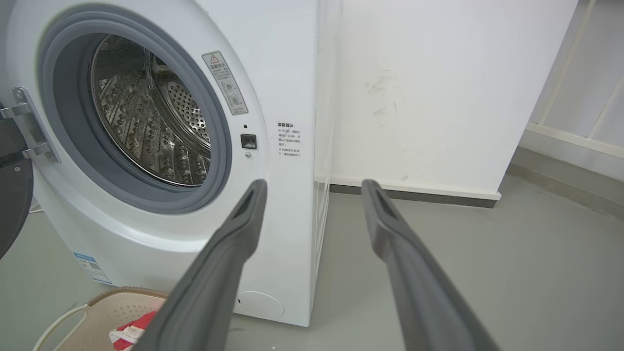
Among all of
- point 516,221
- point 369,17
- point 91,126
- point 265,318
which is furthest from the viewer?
point 516,221

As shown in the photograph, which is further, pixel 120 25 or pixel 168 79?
pixel 168 79

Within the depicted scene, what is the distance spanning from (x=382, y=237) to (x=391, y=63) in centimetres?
82.6

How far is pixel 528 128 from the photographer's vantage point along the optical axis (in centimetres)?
124.3

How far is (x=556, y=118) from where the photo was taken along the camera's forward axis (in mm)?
1148

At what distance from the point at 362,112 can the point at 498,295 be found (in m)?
0.692

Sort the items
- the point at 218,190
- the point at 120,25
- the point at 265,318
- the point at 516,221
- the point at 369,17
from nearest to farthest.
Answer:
1. the point at 120,25
2. the point at 218,190
3. the point at 265,318
4. the point at 369,17
5. the point at 516,221

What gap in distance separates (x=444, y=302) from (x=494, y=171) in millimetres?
1063

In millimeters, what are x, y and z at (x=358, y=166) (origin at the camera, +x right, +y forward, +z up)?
(198, 988, 20)

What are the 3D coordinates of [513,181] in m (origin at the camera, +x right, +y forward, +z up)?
(0.999, 1.151, -0.047)

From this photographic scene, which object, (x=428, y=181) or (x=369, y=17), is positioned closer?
(x=369, y=17)

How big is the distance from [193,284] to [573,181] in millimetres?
1604

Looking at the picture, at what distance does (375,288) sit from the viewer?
668 millimetres

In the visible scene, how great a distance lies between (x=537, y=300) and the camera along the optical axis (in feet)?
2.067

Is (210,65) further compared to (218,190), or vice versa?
(218,190)

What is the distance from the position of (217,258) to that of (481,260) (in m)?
0.927

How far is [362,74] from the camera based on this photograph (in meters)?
0.814

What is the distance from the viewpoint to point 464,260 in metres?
0.754

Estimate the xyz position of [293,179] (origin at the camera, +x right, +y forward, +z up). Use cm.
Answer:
(-2.3, 34.9, -1.1)

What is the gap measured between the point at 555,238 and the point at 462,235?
1.109 feet

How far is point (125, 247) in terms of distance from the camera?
0.513m

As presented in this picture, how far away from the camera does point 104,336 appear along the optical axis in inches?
19.19

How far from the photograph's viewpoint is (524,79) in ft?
2.413
